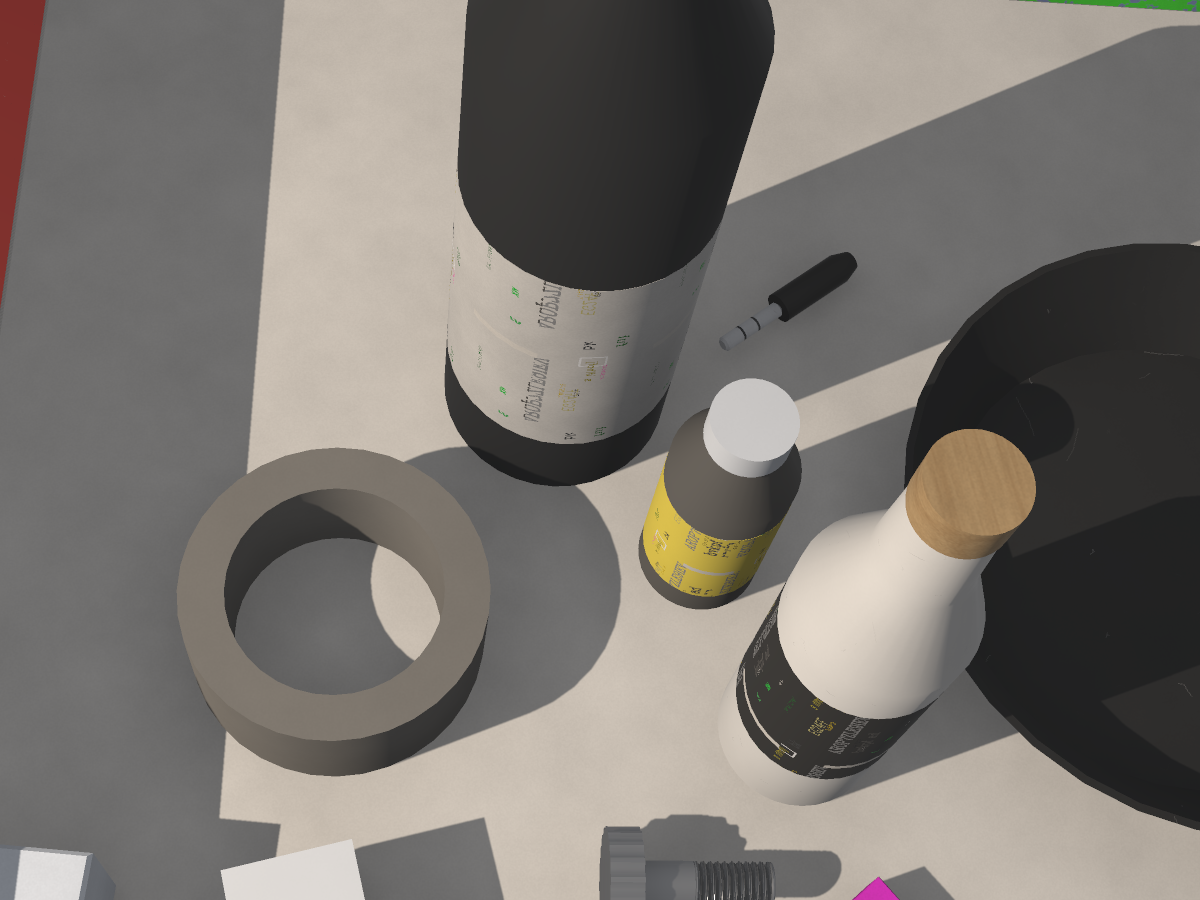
[INFO] the bolt located at 675,876 distance to camera: 62.1 cm
[INFO] the bottle located at 722,495 z-depth: 60.6 cm
[INFO] camera depth of the spot at 245,502: 63.8 cm
[INFO] sensor-to-spot at 859,418 distance: 73.2 cm
[INFO] the bolt located at 675,876 → the bottle located at 722,495 length: 13.3 cm
[INFO] Euclidean distance the spot at 245,502 to the spot at 415,679: 8.8 cm
